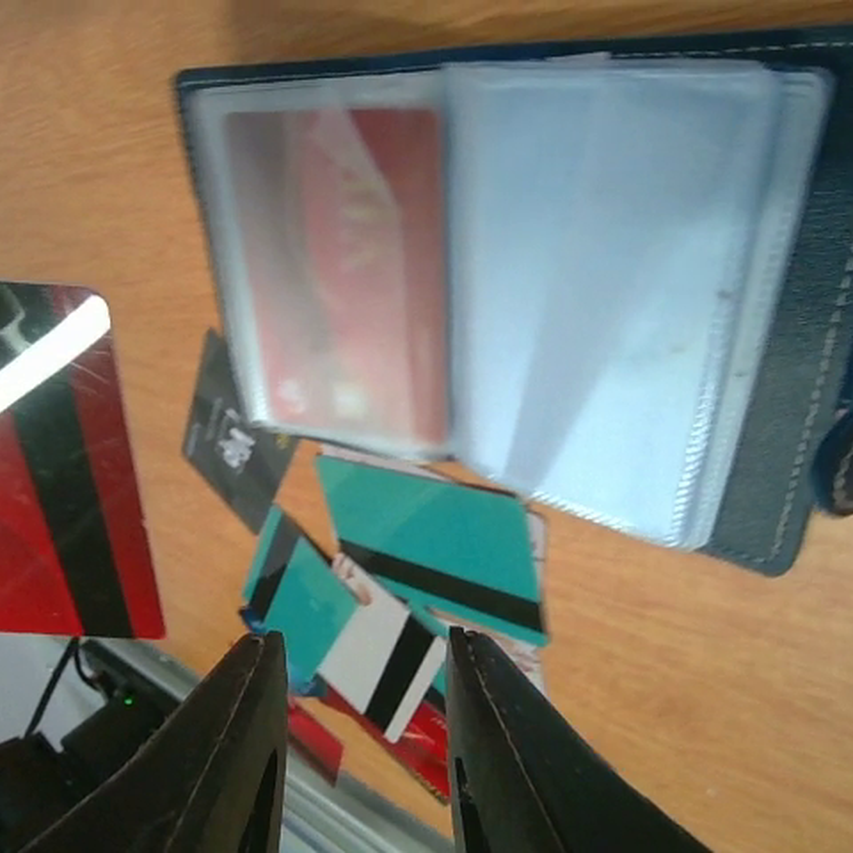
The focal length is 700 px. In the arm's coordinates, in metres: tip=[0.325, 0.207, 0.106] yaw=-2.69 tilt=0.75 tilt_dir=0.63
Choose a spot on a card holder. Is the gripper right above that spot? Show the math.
Card holder: at (718, 484)
Where the gripper would land: (629, 429)
Gap right in the picture ≈ 0.019 m
Gap up in the picture ≈ -0.007 m
Picture right, in the arm's axes = (cos(yaw), sin(yaw)) = (cos(-2.69), sin(-2.69)) = (-0.900, -0.436)
Picture up, in the arm's axes = (-sin(yaw), cos(yaw)) = (0.436, -0.900)
Move = gap right · picture right + gap up · picture up = 0.019 · (-0.900, -0.436) + (-0.007) · (0.436, -0.900) = (-0.020, -0.002) m
Goal = tip + move = (0.325, 0.207) + (-0.020, -0.002) = (0.305, 0.205) m
Distance to move = √((-0.020)² + (-0.002)²) = 0.02010 m
Lined up (within 0.02 m)? 0.02010 ≥ 0.02, so no
